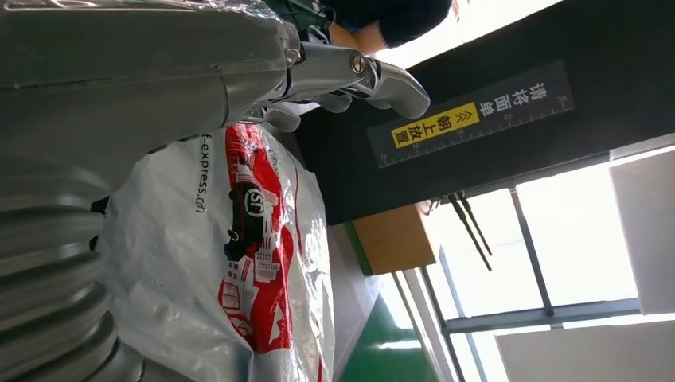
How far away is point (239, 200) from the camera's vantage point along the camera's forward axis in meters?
0.19

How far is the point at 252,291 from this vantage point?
0.18 metres
